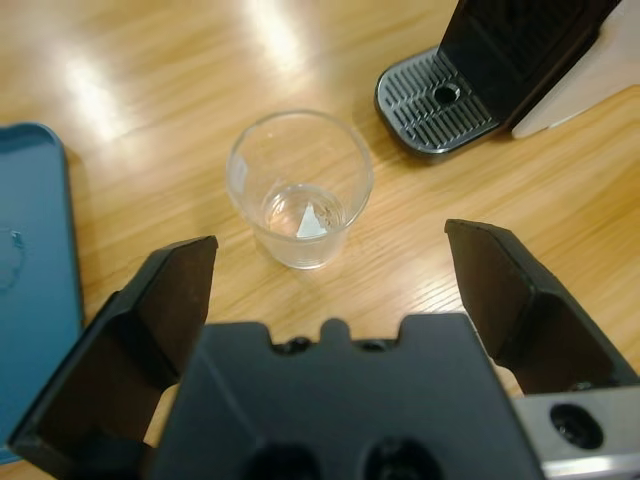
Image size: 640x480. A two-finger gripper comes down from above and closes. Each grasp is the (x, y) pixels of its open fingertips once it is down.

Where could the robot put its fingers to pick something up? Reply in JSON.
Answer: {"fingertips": [[327, 193], [371, 260]]}

